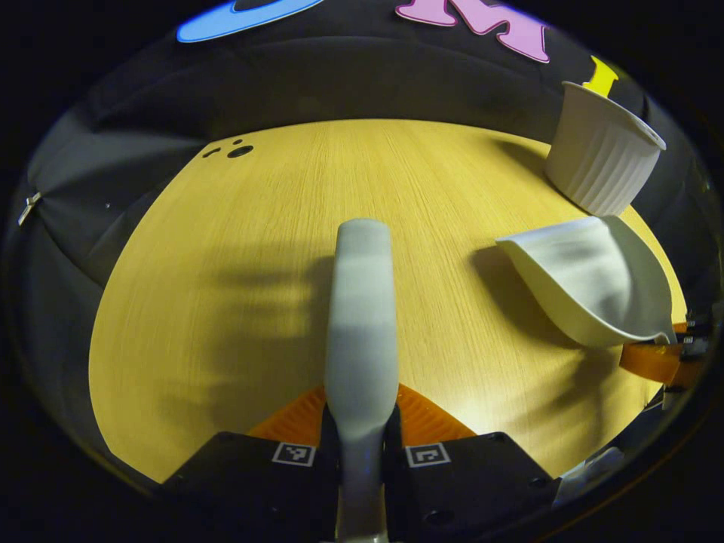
> What's the camera depth reading for the table located at (215,302)?
Options: 40.4 centimetres | 19.3 centimetres | 27.9 centimetres | 13.3 centimetres
19.3 centimetres
> What's the camera depth reading for the broom located at (362,317)?
Options: 1.9 centimetres | 3.4 centimetres | 6.4 centimetres | 11.9 centimetres
11.9 centimetres
> What's the camera depth reading for the spot at pixel (351,133)?
Options: 28.5 centimetres | 40.4 centimetres
40.4 centimetres
